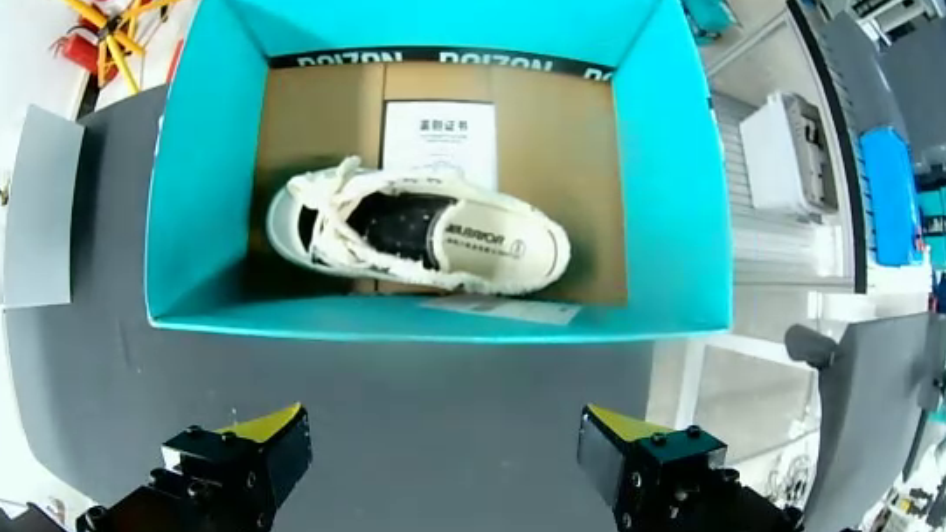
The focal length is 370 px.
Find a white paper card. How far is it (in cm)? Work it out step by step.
Pixel: (439, 139)
Endpoints: (383, 146), (495, 146)
Apparent size = 495 − 383 = 112 px
True size ≈ 11.0 cm
Distance from the camera = focal length × true size ÷ apparent size = 370 × 11.0 ÷ 112 = 36.3 cm
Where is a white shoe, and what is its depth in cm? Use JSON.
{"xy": [439, 231], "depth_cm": 25.6}
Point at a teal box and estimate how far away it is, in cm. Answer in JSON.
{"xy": [257, 21], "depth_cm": 25.4}
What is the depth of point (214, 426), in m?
0.349
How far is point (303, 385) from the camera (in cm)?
34.9
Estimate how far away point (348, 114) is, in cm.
34.3
